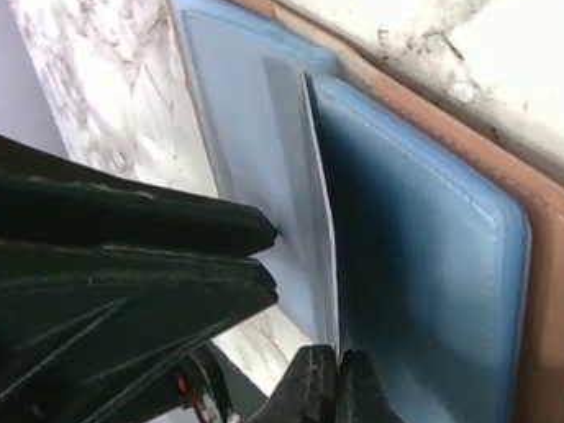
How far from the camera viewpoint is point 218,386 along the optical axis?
16.71 inches

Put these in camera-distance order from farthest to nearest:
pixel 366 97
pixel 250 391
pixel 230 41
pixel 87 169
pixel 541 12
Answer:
pixel 250 391, pixel 87 169, pixel 230 41, pixel 366 97, pixel 541 12

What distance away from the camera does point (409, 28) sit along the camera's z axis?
0.410ft

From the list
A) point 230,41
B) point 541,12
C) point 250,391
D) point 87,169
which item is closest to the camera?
point 541,12

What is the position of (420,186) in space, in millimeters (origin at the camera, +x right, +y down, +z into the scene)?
(24, -4, 120)

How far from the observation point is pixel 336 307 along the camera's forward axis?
176 mm

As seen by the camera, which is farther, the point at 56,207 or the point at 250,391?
the point at 250,391

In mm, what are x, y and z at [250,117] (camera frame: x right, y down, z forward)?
(-7, -24, 186)

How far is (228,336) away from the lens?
1.181 ft

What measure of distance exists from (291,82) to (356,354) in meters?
0.06

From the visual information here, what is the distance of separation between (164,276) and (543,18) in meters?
0.11

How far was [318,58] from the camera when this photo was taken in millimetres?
145

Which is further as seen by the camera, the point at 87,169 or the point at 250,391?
the point at 250,391

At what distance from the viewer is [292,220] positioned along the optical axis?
0.616 feet

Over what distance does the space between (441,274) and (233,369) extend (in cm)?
27.7

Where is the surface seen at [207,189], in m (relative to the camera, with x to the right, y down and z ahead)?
(-0.029, -0.008, 0.292)

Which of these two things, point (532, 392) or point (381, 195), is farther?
point (381, 195)

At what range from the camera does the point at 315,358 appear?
0.437 ft

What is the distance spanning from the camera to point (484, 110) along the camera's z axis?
0.11 m

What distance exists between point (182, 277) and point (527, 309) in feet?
0.31

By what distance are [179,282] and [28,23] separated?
1.525ft

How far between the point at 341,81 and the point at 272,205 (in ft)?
0.21

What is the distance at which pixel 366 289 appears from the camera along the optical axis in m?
0.16
